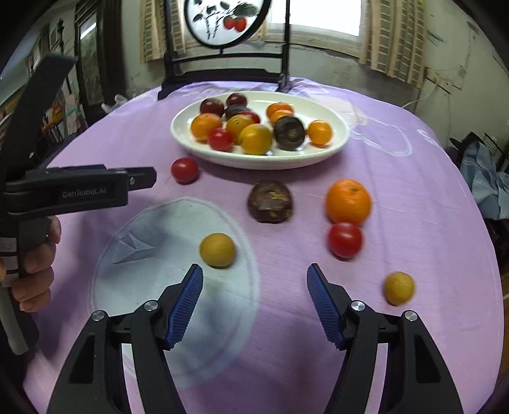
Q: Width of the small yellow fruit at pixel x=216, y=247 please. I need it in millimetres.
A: 27
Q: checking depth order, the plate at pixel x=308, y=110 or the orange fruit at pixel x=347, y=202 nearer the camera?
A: orange fruit
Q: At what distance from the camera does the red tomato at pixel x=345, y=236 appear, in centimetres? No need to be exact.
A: 14
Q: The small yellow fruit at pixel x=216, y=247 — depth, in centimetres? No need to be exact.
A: 14
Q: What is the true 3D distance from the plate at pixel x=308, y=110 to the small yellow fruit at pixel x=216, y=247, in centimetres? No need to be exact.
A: 30
